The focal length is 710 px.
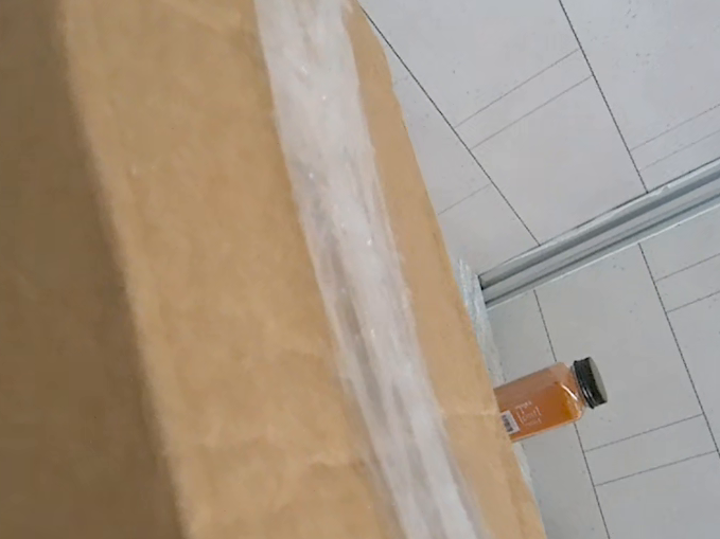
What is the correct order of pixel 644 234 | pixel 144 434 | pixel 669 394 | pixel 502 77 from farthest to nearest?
pixel 644 234, pixel 669 394, pixel 502 77, pixel 144 434

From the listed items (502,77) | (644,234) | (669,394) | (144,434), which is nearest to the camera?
(144,434)

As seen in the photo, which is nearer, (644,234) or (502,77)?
(502,77)

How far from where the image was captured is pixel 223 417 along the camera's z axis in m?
0.08

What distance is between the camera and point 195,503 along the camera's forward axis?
7.2cm

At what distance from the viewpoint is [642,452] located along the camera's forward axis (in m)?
0.79

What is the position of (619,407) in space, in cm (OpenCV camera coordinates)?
(28.1, 15.0, 81.4)

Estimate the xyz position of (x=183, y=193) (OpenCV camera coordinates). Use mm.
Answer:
(-23, -8, 89)

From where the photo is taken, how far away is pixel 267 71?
0.12 m

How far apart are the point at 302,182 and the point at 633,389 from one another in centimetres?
78.1

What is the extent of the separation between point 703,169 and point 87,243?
0.86 metres

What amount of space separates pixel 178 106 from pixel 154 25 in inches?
0.44

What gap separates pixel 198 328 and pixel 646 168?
0.82 metres

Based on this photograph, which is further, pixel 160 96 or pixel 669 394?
pixel 669 394

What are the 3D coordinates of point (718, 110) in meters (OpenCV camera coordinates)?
(0.343, -0.135, 0.777)

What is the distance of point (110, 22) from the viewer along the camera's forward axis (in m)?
0.09

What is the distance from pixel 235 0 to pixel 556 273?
2.744 ft

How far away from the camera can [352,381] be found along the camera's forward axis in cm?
10.1

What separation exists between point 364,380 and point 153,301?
0.122ft

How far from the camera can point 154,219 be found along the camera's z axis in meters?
0.08

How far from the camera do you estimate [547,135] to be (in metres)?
0.76

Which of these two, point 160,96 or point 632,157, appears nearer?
point 160,96

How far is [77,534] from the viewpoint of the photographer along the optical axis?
0.247 ft
